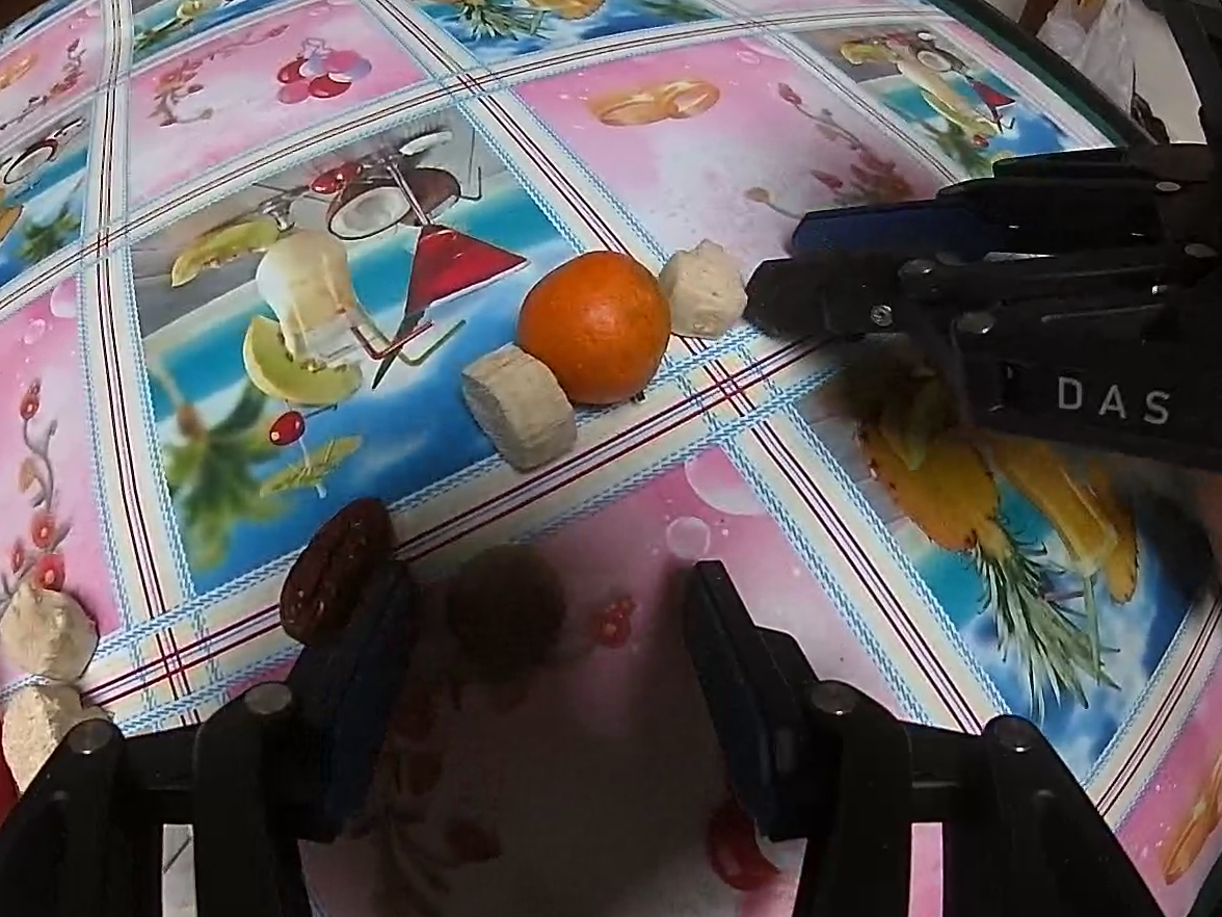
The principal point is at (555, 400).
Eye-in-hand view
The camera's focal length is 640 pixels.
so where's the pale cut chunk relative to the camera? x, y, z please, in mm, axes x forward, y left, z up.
124, 6, 0
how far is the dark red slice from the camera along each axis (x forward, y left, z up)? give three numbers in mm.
114, 39, -30
